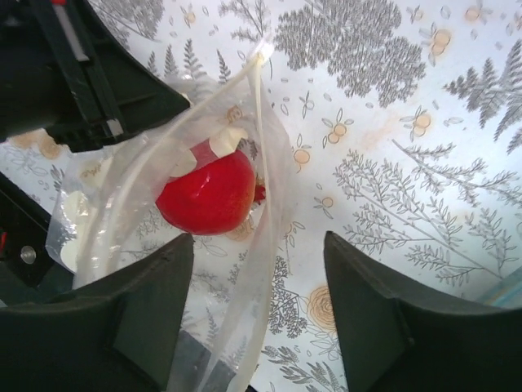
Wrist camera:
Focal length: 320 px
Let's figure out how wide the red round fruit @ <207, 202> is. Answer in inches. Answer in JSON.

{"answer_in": 2.7}

